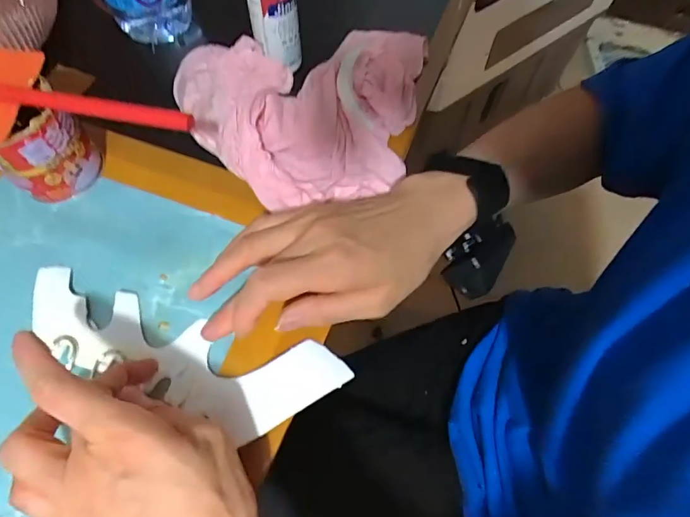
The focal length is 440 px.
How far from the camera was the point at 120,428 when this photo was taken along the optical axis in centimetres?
19.9

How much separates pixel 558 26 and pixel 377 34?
70.5 centimetres

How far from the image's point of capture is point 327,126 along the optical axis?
1.152 ft

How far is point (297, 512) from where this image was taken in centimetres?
39.0

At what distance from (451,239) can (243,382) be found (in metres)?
0.163

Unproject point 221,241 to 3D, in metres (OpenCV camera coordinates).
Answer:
(-0.091, -0.013, 0.322)

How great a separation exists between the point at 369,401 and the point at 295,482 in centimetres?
10.3

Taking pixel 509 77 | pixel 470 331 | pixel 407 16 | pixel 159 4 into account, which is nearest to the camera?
pixel 159 4

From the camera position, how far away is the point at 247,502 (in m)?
0.205

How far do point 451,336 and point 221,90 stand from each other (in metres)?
0.323

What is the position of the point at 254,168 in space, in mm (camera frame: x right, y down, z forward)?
(-67, -66, 323)

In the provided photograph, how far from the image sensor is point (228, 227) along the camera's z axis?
1.075ft

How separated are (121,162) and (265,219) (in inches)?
6.03

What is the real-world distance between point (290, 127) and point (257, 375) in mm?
189

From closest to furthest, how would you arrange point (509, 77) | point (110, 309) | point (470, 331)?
1. point (110, 309)
2. point (470, 331)
3. point (509, 77)

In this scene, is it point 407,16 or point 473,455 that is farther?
point 407,16

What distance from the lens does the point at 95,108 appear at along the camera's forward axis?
0.901 ft

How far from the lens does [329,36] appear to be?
0.670m

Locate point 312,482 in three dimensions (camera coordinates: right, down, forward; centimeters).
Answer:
(-3.0, 20.5, 40.0)

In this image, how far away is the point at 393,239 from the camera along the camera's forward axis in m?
0.260

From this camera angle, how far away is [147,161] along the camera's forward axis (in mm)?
359

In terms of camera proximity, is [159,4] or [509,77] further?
[509,77]
